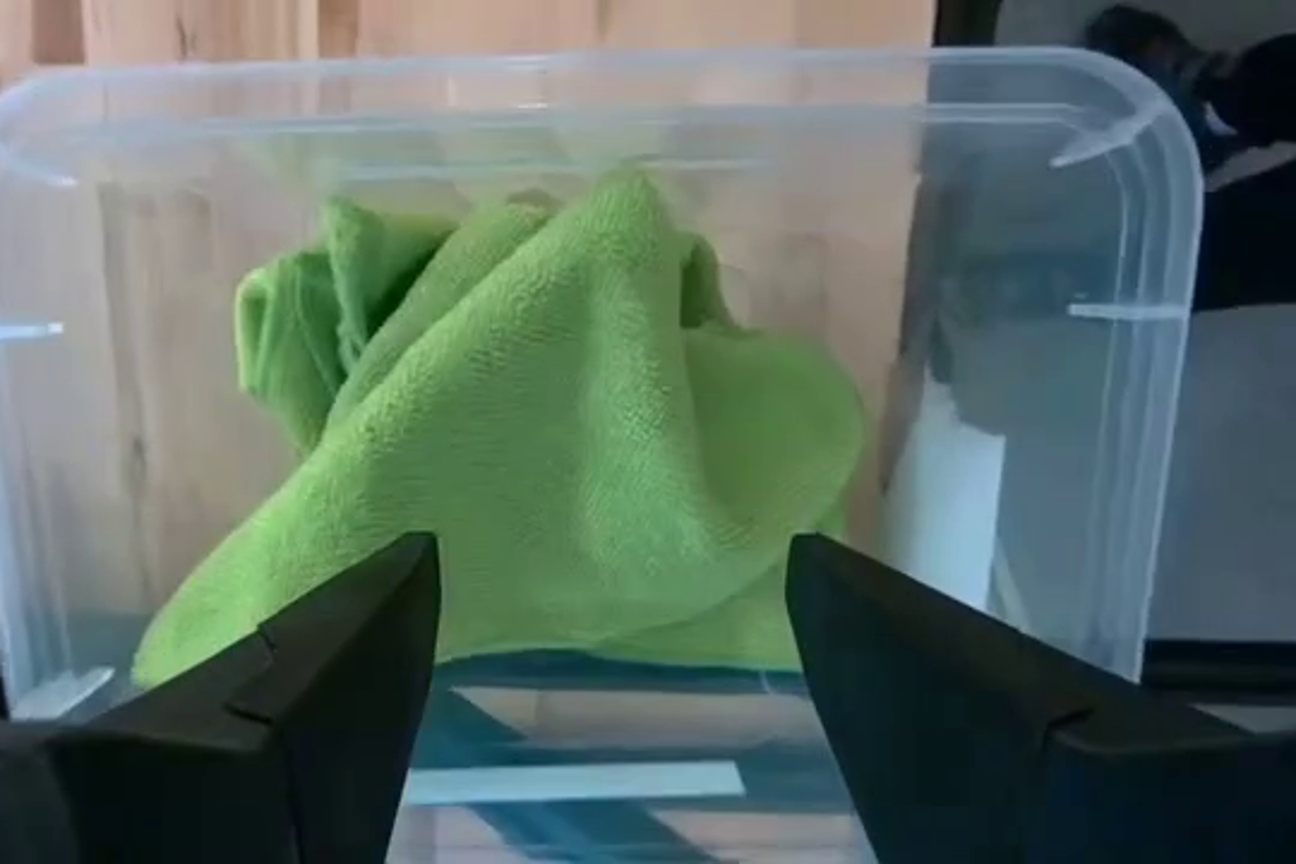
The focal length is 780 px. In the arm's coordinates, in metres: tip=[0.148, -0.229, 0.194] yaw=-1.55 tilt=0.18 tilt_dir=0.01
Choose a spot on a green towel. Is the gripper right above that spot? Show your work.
Green towel: at (548, 411)
Spot straight below the gripper: (594, 459)
Gap right in the picture ≈ -0.012 m
Gap up in the picture ≈ 0.012 m
Picture right, in the arm's axes = (cos(yaw), sin(yaw)) = (cos(-1.55), sin(-1.55)) = (0.021, -1.000)
Picture up, in the arm's axes = (-sin(yaw), cos(yaw)) = (1.000, 0.021)
Move = gap right × picture right + gap up × picture up = -0.012 × (0.021, -1.000) + 0.012 × (1.000, 0.021) = (0.012, 0.012) m
New position = tip + move = (0.148, -0.229) + (0.012, 0.012) = (0.160, -0.217) m
Length of the move = √(0.012² + 0.012²) = 0.017 m
Lined up (within 0.02 m)? 0.017 < 0.02, so yes
